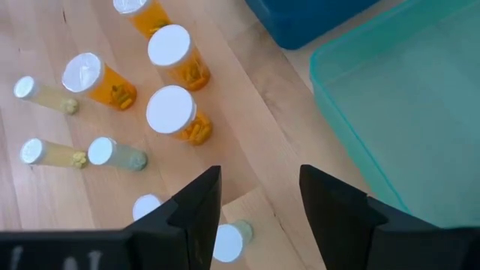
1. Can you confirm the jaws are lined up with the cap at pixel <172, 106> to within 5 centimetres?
no
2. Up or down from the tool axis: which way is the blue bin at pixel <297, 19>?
You'd move up.
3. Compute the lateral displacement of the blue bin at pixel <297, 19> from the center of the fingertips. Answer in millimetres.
40 millimetres right.
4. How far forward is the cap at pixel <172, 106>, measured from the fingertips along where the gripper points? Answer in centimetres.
Around 10.4 centimetres forward.
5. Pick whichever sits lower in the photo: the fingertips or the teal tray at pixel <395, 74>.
In the photo, the fingertips appear lower than the teal tray at pixel <395, 74>.
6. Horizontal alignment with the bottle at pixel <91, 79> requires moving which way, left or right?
Easy: left.
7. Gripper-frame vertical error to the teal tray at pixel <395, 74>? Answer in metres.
It's 0.029 metres up in the gripper's frame.
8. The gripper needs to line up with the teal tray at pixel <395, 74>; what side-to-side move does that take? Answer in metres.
Close to 0.141 metres right.
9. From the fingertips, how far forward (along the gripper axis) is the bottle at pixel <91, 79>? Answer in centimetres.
14.3 centimetres along the approach axis.
